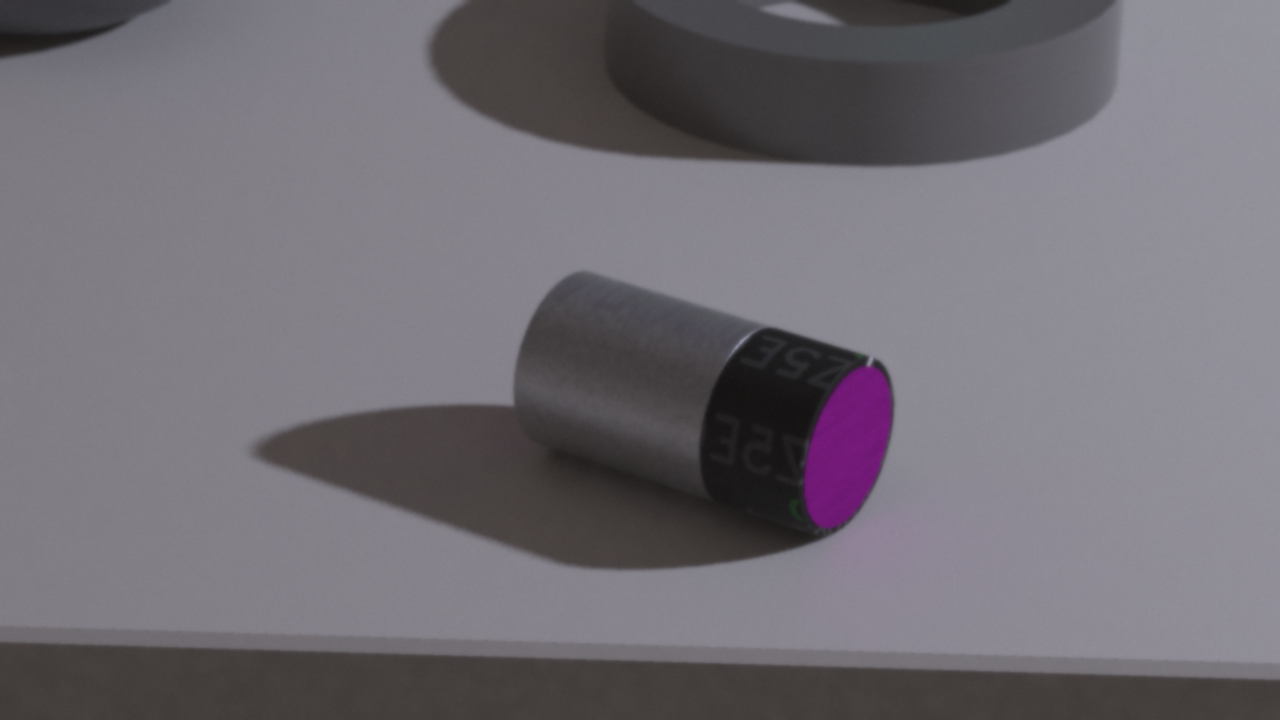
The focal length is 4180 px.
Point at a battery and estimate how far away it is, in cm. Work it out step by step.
Location: (704, 401)
Endpoints: (522, 340), (884, 459)
Size in pixels = √((884 - 522)² + (459 - 340)²) = 381 px
True size ≈ 6.8 cm
Depth = focal length × true size / size in pixels = 4180 × 6.8 / 381 = 74.6 cm
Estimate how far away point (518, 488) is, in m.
0.756
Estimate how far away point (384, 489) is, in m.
0.754
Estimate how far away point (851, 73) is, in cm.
87.6
